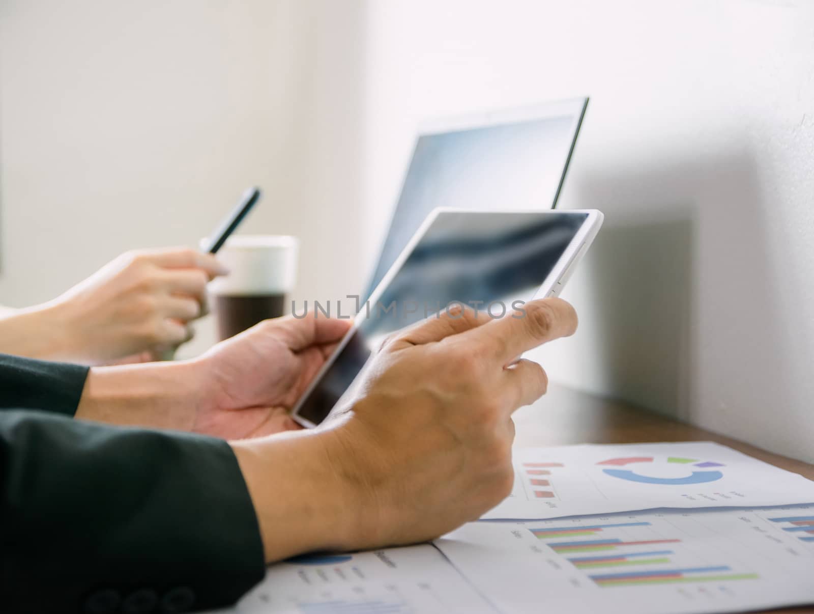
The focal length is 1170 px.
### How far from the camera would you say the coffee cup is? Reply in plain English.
Maybe 42.2 in.

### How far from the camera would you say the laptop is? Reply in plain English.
Maybe 33.8 in.

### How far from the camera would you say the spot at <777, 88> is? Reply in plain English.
Maybe 27.7 in.

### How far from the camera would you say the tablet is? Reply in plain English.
Maybe 30.1 in.

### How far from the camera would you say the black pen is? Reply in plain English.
Maybe 39.9 in.

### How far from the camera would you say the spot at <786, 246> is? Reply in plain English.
Maybe 27.8 in.

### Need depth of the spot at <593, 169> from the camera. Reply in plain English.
It's about 35.0 in away.

